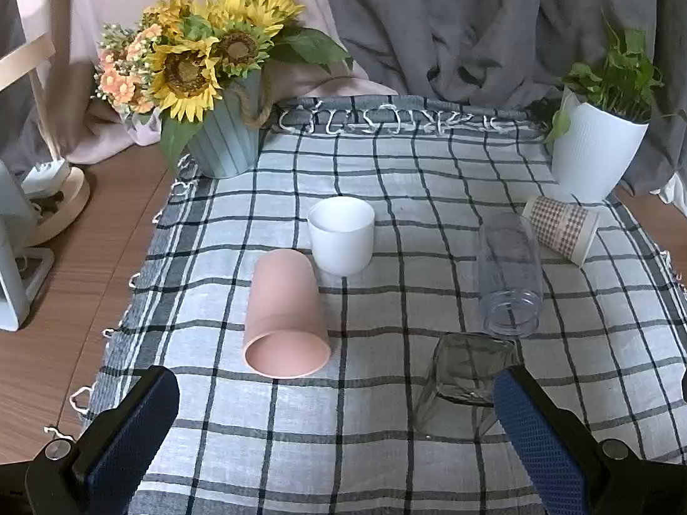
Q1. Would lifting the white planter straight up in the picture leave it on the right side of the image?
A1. yes

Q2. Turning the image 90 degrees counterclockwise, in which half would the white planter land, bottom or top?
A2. top

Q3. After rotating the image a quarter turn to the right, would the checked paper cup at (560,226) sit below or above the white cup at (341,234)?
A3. below

